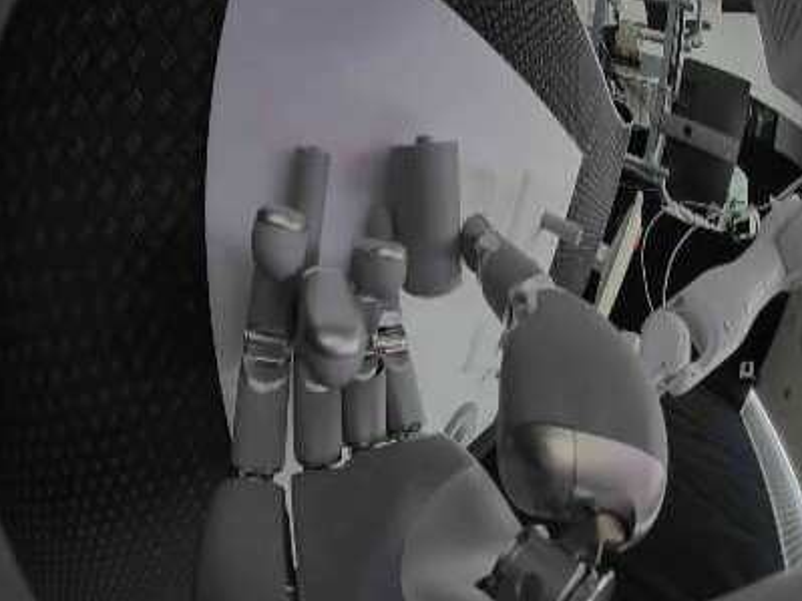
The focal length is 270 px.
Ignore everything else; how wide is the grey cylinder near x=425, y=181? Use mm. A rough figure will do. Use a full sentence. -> To fit around the grey cylinder near x=425, y=181, the fingers should spread 33 millimeters.
